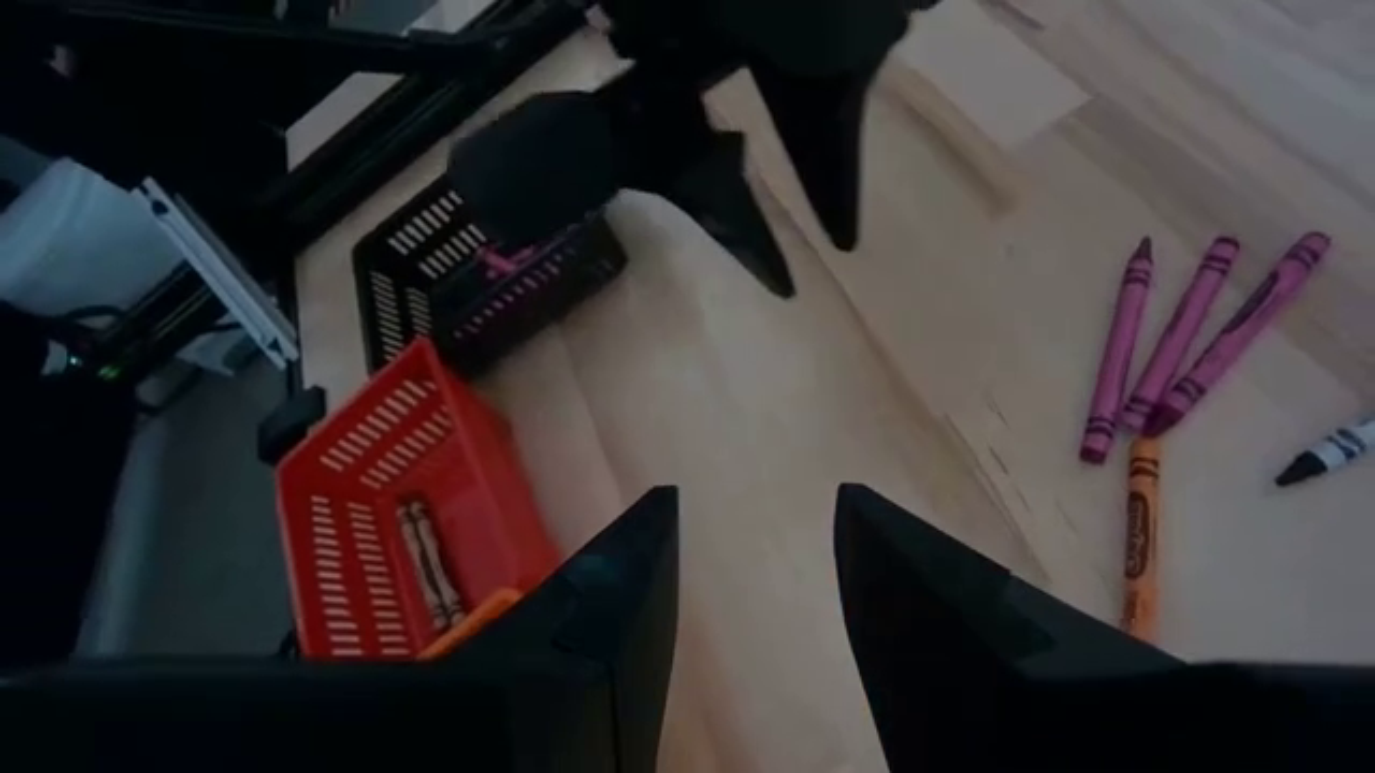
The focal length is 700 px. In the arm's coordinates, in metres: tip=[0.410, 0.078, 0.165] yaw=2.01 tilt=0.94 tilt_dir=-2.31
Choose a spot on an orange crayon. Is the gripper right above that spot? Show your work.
Orange crayon: at (1144, 473)
Going straight down, the gripper lands at: (946, 647)
Gap right in the picture ≈ 0.074 m
Gap up in the picture ≈ 0.051 m
Picture right, in the arm's axes = (cos(yaw), sin(yaw)) = (cos(2.01), sin(2.01)) = (-0.425, 0.905)
Picture up, in the arm's axes = (-sin(yaw), cos(yaw)) = (-0.905, -0.425)
Move = gap right * picture right + gap up * picture up = 0.074 * (-0.425, 0.905) + 0.051 * (-0.905, -0.425) = (-0.078, 0.045) m
New position = tip + move = (0.410, 0.078) + (-0.078, 0.045) = (0.332, 0.123) m
Distance to move = sqrt((-0.078)^2 + 0.045^2) = 0.090 m
Lined up (within 0.02 m)? 0.090 >= 0.02, so no
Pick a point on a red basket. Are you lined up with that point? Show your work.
Red basket: at (413, 441)
Going straight down, the gripper lands at: (946, 647)
Gap right in the picture ≈ -0.259 m
Gap up in the picture ≈ 0.119 m
Picture right, in the arm's axes = (cos(yaw), sin(yaw)) = (cos(2.01), sin(2.01)) = (-0.425, 0.905)
Picture up, in the arm's axes = (-sin(yaw), cos(yaw)) = (-0.905, -0.425)
Move = gap right * picture right + gap up * picture up = -0.259 * (-0.425, 0.905) + 0.119 * (-0.905, -0.425) = (0.002, -0.285) m
New position = tip + move = (0.410, 0.078) + (0.002, -0.285) = (0.412, -0.207) m
Distance to move = sqrt(0.002^2 + (-0.285)^2) = 0.285 m
Lined up (within 0.02 m)? 0.285 >= 0.02, so no
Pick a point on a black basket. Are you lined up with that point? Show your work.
Black basket: at (441, 290)
Going straight down, the gripper lands at: (946, 647)
Gap right in the picture ≈ -0.271 m
Gap up in the picture ≈ 0.229 m
Picture right, in the arm's axes = (cos(yaw), sin(yaw)) = (cos(2.01), sin(2.01)) = (-0.425, 0.905)
Picture up, in the arm's axes = (-sin(yaw), cos(yaw)) = (-0.905, -0.425)
Move = gap right * picture right + gap up * picture up = -0.271 * (-0.425, 0.905) + 0.229 * (-0.905, -0.425) = (-0.092, -0.343) m
New position = tip + move = (0.410, 0.078) + (-0.092, -0.343) = (0.318, -0.265) m
Distance to move = sqrt((-0.092)^2 + (-0.343)^2) = 0.355 m
Lined up (within 0.02 m)? 0.355 >= 0.02, so no
